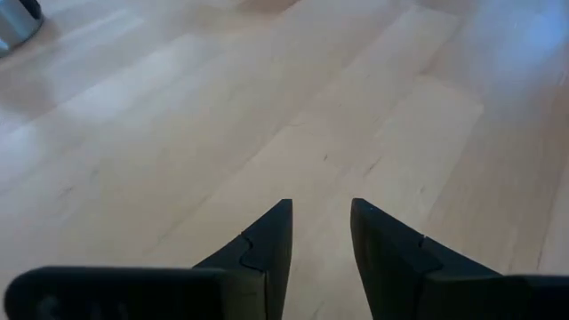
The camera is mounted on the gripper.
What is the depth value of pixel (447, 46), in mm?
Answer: 228 mm or so.
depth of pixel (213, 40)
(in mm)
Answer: 243 mm.
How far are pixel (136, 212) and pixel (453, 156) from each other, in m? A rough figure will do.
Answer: Somewhere around 0.17 m.
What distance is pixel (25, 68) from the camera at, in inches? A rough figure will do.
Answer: Close to 9 in.
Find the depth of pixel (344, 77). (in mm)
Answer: Looks like 208 mm.
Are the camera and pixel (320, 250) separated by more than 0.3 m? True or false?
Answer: false
